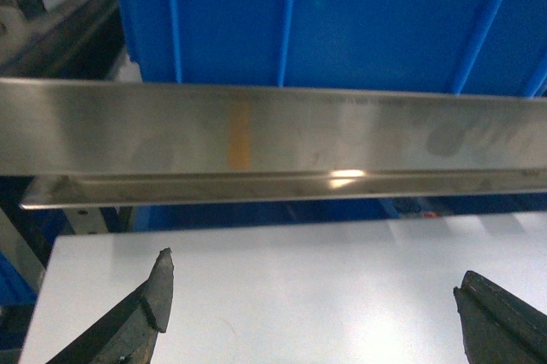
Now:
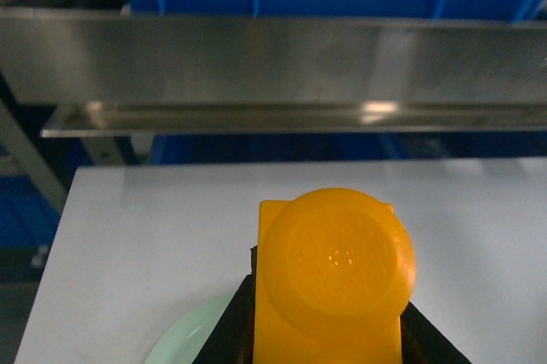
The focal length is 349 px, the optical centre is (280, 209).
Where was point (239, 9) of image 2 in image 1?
[260, 79]
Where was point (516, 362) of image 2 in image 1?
out of view
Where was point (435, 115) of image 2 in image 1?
[448, 179]
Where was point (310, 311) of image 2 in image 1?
out of view
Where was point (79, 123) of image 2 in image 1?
[65, 193]
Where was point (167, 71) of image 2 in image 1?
[177, 140]
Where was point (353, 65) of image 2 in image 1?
[374, 134]
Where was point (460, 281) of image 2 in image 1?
hidden
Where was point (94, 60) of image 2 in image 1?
[95, 129]
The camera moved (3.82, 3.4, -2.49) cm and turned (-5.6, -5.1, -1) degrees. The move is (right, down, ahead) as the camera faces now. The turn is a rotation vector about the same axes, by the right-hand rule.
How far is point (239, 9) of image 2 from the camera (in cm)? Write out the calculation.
In image 1: (260, 79)
Lens distortion: small
With the camera's turn undone = (260, 79) rotated by (5.6, 5.1, 1) degrees = (294, 39)
Disparity in x = 294 - 239 = 55 px
Pixels from centre = 294 - 280 = 14 px
Depth = (focal length * move right - pixels from centre * move ahead) / disparity = (349 * 3.82 - 14 * (-2.49)) / 55 = (1333.18 - (-34.86)) / 55 = 1368.04 / 55 = 24.9 cm
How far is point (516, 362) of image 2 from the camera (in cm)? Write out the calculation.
In image 1: out of view, so can't triangulate
Depth by eye: about 29.5 cm
